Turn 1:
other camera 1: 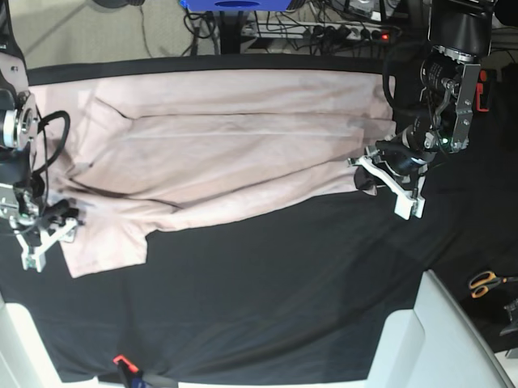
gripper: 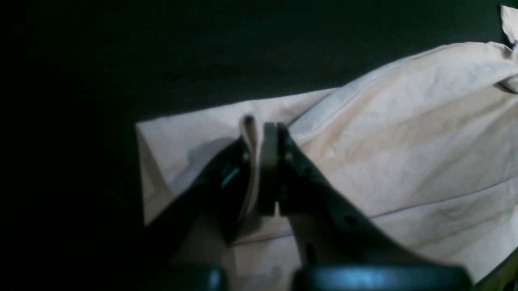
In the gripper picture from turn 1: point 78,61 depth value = 12 cm
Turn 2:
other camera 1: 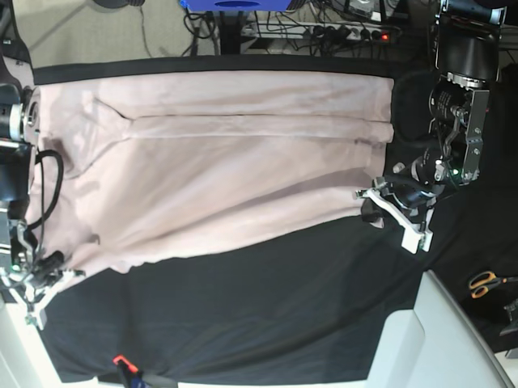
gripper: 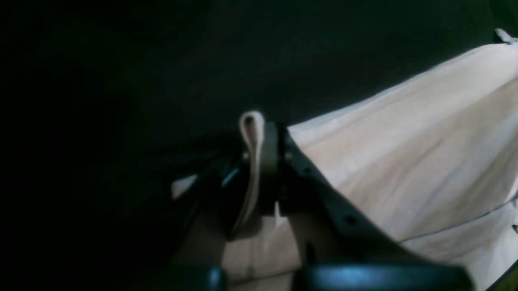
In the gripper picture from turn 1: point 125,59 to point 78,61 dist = 2 cm
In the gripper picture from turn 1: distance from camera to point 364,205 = 17 cm
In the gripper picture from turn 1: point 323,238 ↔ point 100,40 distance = 15 cm
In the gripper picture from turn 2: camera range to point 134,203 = 15 cm
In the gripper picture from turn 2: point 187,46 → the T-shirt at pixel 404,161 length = 22 cm
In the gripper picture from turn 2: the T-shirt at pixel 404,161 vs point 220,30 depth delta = 3 cm
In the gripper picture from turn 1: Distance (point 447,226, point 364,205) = 10 cm
